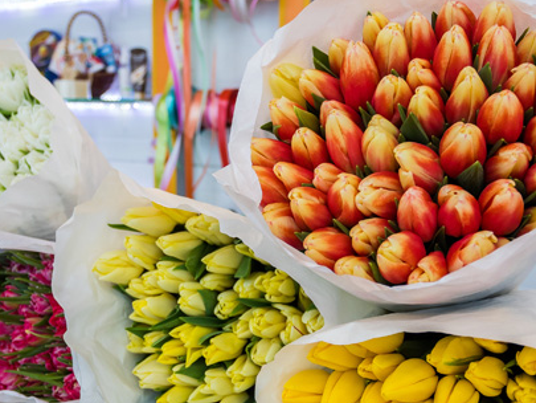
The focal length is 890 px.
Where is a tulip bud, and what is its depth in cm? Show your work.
Pixel: (359, 74)
Edges: (357, 106), (359, 43)
Apparent size = √((359 - 357)² + (106 - 43)²) = 63 px
Physical size ≈ 5.3 cm
Depth = focal length × physical size / apparent size = 890 × 5.3 / 63 = 74.9 cm
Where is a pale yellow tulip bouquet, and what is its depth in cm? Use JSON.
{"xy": [203, 322], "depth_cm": 84.0}
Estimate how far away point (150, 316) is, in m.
0.877
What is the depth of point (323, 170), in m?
0.720
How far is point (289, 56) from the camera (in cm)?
79.8
